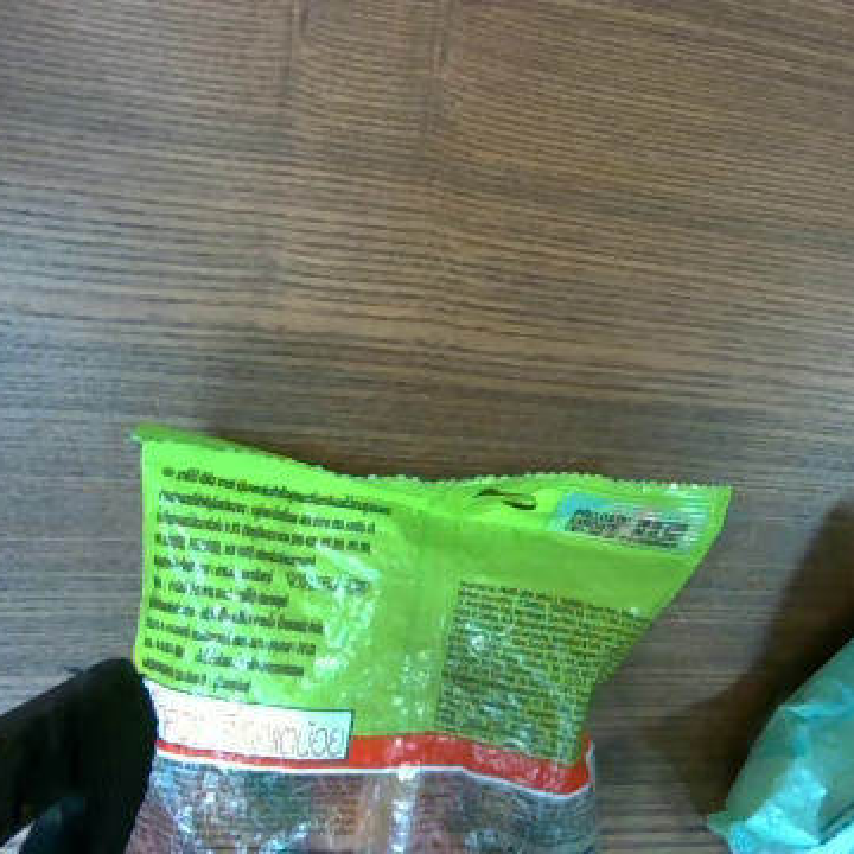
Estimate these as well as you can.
Query: Which side of the pale teal plastic packet located at 831,793 is its near side to the gripper, right or left, as the camera sees it?
Result: Left.
Query: Hooking the pale teal plastic packet located at 831,793 and towing it rightward across the picture would take it which way, toward the centre or away from the centre?
Result: Away from the centre.
